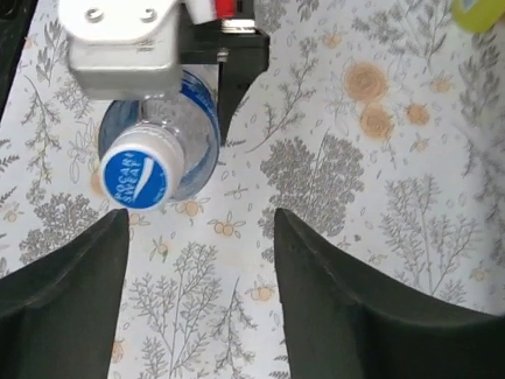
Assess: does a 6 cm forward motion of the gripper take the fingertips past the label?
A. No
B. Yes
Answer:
B
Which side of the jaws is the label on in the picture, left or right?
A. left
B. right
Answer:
A
